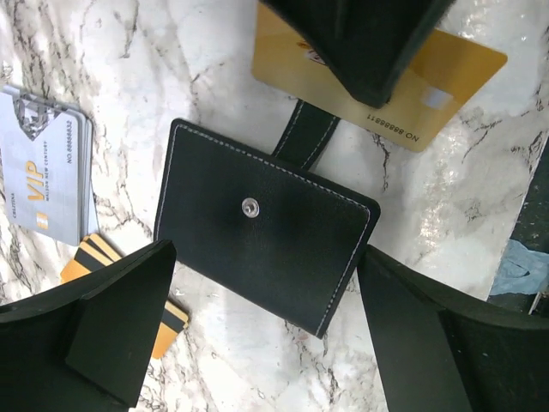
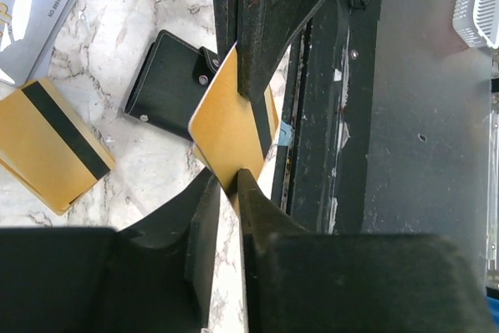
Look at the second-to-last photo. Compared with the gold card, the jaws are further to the left in the image.
